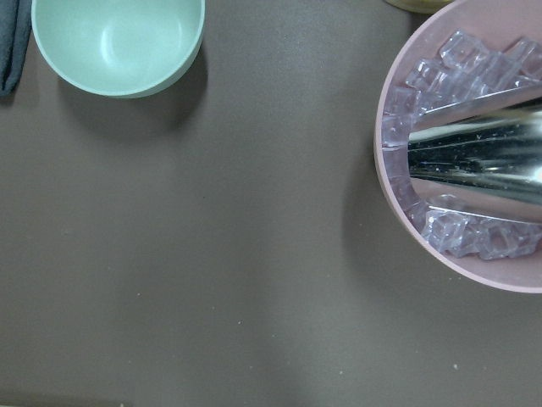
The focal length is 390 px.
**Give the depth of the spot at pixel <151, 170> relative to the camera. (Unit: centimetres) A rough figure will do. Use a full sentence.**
The distance from the camera to the spot at pixel <151, 170> is 35 centimetres.

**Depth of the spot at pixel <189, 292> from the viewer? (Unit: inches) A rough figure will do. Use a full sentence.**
Relative to the camera, the spot at pixel <189, 292> sits at a depth of 14 inches.

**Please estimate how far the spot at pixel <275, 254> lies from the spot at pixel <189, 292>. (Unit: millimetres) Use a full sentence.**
The Euclidean distance from the spot at pixel <275, 254> to the spot at pixel <189, 292> measures 83 millimetres.

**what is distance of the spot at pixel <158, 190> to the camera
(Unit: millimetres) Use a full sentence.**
From where the picture was taken, the spot at pixel <158, 190> is about 351 millimetres away.

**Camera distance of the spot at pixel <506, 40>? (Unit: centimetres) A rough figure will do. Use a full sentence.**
In this image, the depth of the spot at pixel <506, 40> is roughly 30 centimetres.

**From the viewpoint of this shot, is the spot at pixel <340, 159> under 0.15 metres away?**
nope

